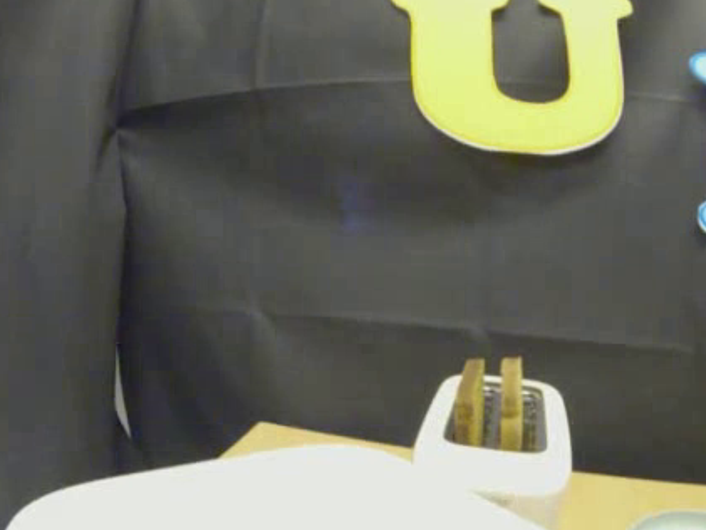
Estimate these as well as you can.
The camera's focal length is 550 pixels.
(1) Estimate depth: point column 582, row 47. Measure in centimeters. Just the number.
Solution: 66.8
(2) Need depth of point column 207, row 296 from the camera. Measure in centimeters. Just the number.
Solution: 89.2
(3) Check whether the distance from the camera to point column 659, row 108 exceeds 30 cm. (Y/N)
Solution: Y
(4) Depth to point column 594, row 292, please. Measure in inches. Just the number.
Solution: 27.4
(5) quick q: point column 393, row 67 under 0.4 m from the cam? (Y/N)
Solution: N
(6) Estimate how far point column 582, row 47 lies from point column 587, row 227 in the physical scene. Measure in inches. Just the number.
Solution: 11.9
